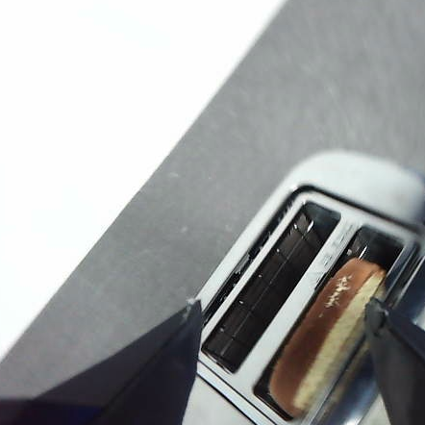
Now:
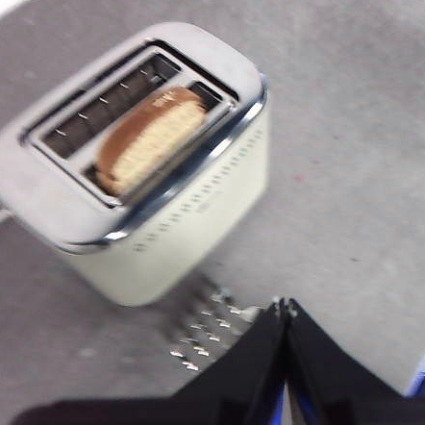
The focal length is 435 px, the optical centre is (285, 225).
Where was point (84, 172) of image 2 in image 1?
[257, 390]
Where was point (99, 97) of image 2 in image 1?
[257, 274]
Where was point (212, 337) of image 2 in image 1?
out of view
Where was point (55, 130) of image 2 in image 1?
[217, 331]
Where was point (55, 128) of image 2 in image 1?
[217, 329]
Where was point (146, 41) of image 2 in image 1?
[292, 191]
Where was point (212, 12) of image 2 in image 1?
[341, 104]
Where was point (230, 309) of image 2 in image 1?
out of view
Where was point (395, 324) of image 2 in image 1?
out of view
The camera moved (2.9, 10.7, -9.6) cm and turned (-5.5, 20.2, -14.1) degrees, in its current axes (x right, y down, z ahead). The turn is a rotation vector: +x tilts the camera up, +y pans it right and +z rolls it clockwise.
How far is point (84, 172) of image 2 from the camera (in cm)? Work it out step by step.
Match in image 1: (257, 390)
Lens distortion: small
With the camera's turn undone = (257, 390) rotated by (5.5, -20.2, 14.1) degrees = (58, 326)
Parallax in y = 326 − 172 = 154 px
Pixels from centre = 326 − 225 = 101 px
Depth = (focal length × move down − pixels from centre × move ahead) ÷ parallax = (435 × 10.7 − 101 × (-9.6)) ÷ 154 = (4654.5 − (-969.6)) ÷ 154 = 5624.1 ÷ 154 = 36.5 cm
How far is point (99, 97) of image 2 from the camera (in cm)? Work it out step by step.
Match in image 1: (257, 274)
Lens distortion: small
With the camera's turn undone = (257, 274) rotated by (5.5, -20.2, 14.1) degrees = (87, 206)
Parallax in y = 206 − 97 = 109 px
Pixels from centre = 206 − 225 = -19 px
Depth = (focal length × move down − pixels from centre × move ahead) ÷ parallax = (435 × 10.7 − (-19) × (-9.6)) ÷ 109 = (4654.5 − 182.4) ÷ 109 = 4472.1 ÷ 109 = 41.0 cm
